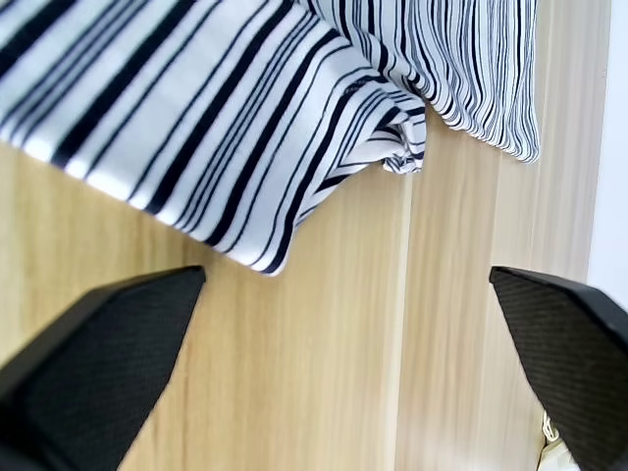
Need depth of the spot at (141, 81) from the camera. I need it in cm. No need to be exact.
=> 9 cm
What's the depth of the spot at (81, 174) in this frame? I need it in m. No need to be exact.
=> 0.08 m
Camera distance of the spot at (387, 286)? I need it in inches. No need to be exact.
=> 7 in
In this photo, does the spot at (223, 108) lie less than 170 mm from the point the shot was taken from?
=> yes
